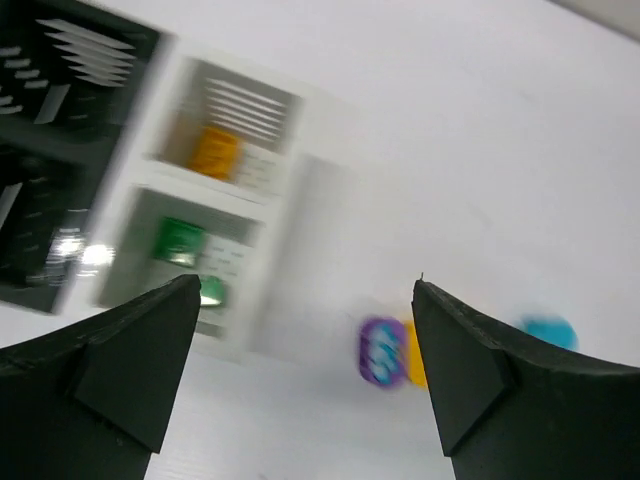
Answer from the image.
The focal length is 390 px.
> are your jaws right of the orange brick at 215,152? Reply YES or NO.
YES.
> Looking at the picture, would you say the orange brick at 215,152 is left or right of the black container at 60,150?
right
> camera-relative depth of the black container at 60,150 versus the orange brick at 215,152: farther or closer?
closer
> Seen in the photo, is the black container at 60,150 positioned left or right of the white container at 273,213?
left
